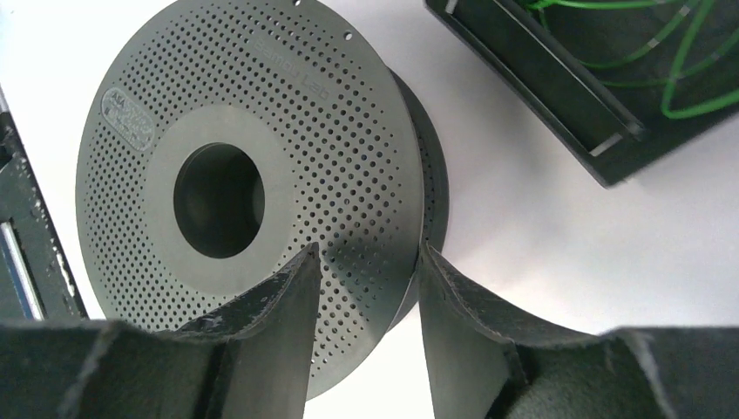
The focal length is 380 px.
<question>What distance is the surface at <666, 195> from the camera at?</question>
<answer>The depth is 16.9 cm.</answer>
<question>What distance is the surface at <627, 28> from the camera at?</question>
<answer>The depth is 17.2 cm.</answer>
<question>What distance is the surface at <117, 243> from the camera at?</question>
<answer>The depth is 19.2 cm.</answer>
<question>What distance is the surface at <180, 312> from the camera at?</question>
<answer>The depth is 17.7 cm.</answer>
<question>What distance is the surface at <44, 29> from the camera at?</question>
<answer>The depth is 31.8 cm.</answer>
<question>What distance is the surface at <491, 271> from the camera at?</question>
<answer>The depth is 19.7 cm.</answer>
